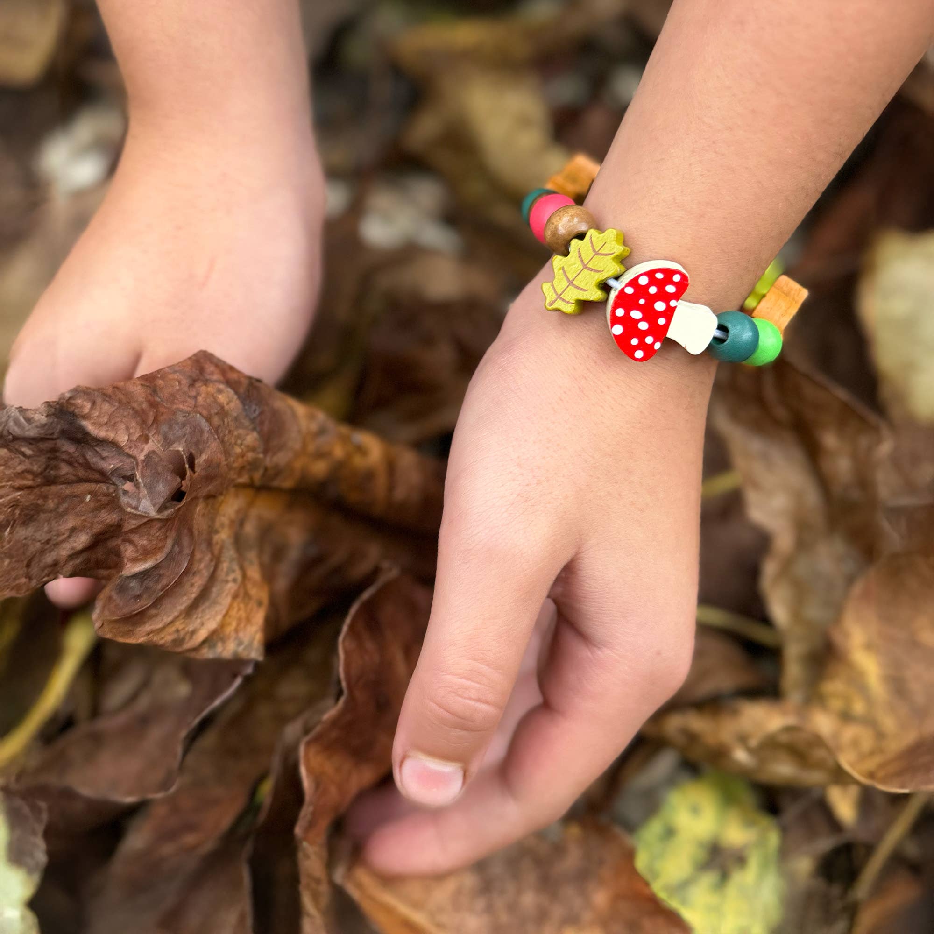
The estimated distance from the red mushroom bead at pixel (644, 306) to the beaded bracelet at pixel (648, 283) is 0.005m.
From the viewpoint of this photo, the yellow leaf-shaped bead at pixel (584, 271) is 0.257m away.
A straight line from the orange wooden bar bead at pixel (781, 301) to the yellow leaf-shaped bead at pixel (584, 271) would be 0.042m long.
